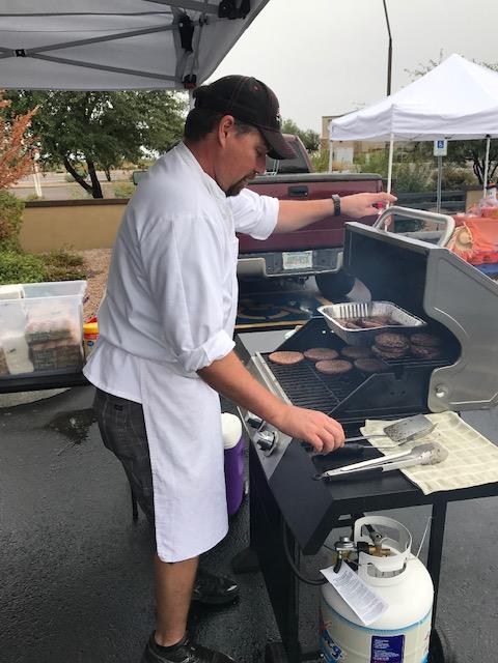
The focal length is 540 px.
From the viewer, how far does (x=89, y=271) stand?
9508 millimetres

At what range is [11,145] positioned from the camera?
7289 mm

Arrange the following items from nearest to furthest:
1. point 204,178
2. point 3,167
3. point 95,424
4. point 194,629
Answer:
point 204,178
point 194,629
point 95,424
point 3,167

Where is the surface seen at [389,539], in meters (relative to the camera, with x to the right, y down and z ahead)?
(0.45, 0.67, 1.75)

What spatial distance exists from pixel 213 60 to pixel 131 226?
2709mm

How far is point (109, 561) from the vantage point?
2.71 metres

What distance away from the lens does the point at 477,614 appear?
2348mm

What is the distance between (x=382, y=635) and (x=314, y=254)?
4.57 metres

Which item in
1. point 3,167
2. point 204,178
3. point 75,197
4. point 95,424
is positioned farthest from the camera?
point 75,197

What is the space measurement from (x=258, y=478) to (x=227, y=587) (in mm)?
541

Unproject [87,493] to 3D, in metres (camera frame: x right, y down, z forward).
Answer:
(-0.97, 0.98, 3.26)

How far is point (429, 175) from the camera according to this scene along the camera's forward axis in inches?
773

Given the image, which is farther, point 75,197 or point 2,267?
point 75,197

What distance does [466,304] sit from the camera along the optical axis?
1632 mm

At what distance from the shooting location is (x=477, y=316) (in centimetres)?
165

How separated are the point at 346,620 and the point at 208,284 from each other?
1.08m

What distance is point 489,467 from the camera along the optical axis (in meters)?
1.51

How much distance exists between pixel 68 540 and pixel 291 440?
183 centimetres

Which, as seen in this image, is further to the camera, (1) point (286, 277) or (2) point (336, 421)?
(1) point (286, 277)

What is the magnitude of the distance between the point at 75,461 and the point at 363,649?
8.22 ft

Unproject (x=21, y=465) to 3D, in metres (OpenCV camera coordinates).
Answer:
(-1.50, 0.88, 3.57)

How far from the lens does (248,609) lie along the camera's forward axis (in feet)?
7.90

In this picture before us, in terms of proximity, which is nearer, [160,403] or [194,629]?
[160,403]
